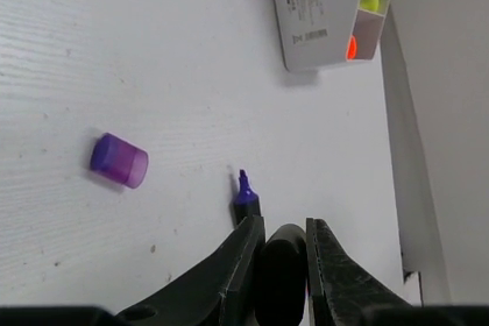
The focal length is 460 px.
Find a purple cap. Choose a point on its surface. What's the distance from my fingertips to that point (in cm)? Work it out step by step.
Where the fingertips would meet: at (284, 226), depth ≈ 14.9 cm
Purple cap: at (119, 161), depth ≈ 27.7 cm
Ahead = object depth - fingertip depth = 27.7 - 14.9 = 12.8 cm
Right of the fingertips ≈ -10.6 cm
Down from the fingertips ≈ -2.6 cm
Straight-line distance = sqrt(ahead^2 + right^2 + down^2) = sqrt(12.8^2 + (-10.6)^2 + (-2.6)^2) = 16.8 cm
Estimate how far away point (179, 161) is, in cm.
34.3
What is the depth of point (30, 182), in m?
0.241
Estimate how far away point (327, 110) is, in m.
0.588
